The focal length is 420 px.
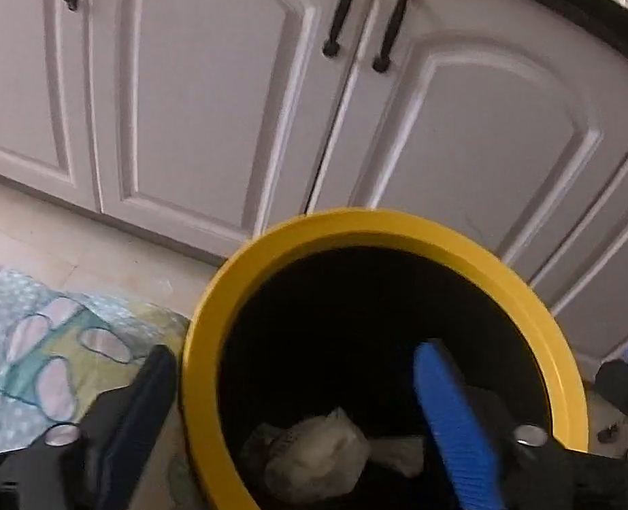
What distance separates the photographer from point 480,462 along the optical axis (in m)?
0.076

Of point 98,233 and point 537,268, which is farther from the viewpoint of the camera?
point 98,233

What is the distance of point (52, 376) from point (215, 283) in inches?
4.60

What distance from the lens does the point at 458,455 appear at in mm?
86

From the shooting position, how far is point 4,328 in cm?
13.9

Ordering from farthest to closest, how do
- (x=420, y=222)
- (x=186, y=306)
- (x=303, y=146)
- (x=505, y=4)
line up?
(x=186, y=306) > (x=303, y=146) > (x=505, y=4) > (x=420, y=222)

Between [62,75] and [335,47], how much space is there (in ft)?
1.489

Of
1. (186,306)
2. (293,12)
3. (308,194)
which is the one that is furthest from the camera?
(186,306)

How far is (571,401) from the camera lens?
24.5 centimetres

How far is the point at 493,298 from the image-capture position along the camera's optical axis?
1.023 feet

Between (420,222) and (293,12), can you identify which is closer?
(420,222)

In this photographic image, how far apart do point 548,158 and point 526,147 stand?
1.42 inches

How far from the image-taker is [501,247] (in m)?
0.610

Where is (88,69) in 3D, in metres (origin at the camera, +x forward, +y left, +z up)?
(0.542, 0.351, 0.292)

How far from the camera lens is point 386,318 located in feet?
1.200

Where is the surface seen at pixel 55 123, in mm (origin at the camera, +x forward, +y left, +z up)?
(630, 467, 240)

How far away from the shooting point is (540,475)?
0.213 feet

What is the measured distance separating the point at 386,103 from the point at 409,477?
1.412ft

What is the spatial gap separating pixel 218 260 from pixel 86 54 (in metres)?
0.475

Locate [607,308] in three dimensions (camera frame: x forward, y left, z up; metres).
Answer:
(0.638, -0.550, -0.100)

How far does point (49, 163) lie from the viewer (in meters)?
0.706

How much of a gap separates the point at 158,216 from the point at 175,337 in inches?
22.91

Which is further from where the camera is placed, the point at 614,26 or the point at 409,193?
the point at 409,193
